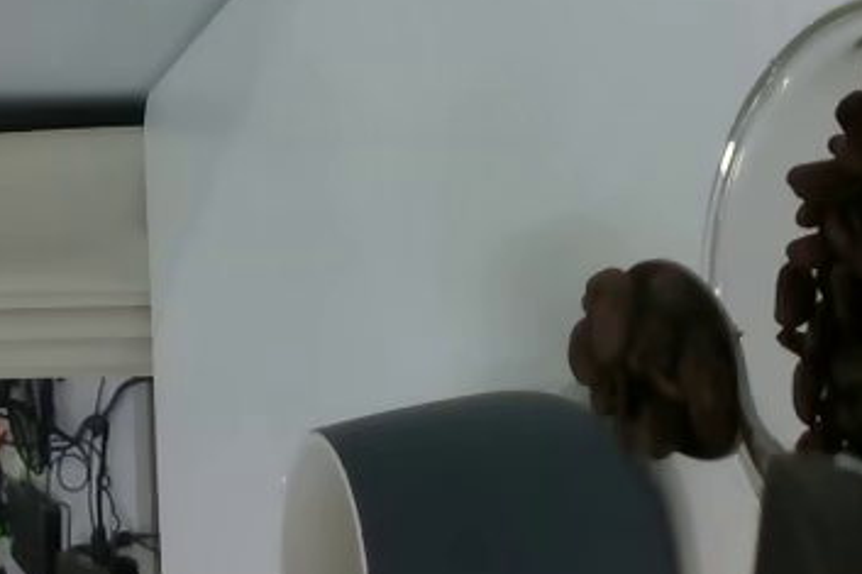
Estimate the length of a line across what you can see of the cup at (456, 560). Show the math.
True span: about 10.9 cm
Endpoints: (282, 560), (675, 560)
Span in the image = 675 - 282 = 393 px
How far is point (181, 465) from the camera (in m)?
0.91
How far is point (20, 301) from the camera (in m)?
0.97
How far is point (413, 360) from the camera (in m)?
0.56
